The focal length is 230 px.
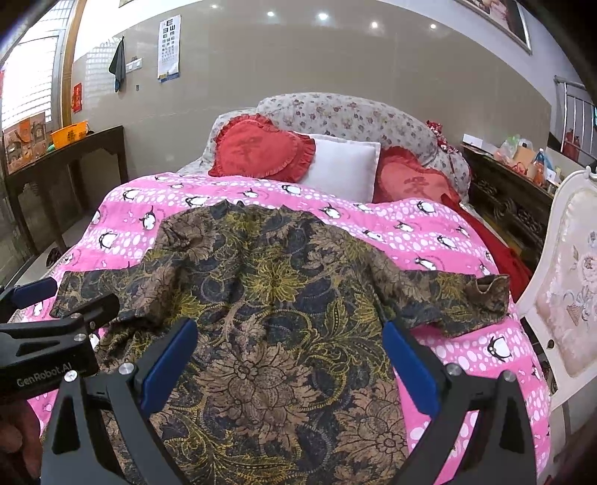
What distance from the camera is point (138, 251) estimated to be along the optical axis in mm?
384

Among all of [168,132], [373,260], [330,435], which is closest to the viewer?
[330,435]

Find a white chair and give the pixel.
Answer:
(566, 298)

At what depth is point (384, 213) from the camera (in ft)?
1.841

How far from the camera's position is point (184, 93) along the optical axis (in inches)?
42.77

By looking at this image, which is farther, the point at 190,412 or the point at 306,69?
the point at 306,69

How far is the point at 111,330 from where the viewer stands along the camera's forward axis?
247 mm

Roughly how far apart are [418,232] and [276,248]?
1.126ft

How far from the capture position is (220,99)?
1.112m

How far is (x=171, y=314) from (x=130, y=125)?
5.720 ft

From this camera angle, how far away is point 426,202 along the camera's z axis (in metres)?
0.541

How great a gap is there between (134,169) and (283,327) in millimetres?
1838

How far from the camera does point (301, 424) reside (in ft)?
0.645

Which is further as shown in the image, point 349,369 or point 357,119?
point 357,119

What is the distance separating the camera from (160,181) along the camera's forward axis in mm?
540

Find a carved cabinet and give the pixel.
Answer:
(511, 209)

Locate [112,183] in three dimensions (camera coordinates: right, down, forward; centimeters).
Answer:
(-147.4, -60.1, 142.5)

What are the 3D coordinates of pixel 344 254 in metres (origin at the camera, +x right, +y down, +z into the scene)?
(0.094, -0.001, 0.376)

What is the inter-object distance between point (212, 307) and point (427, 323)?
0.297 m
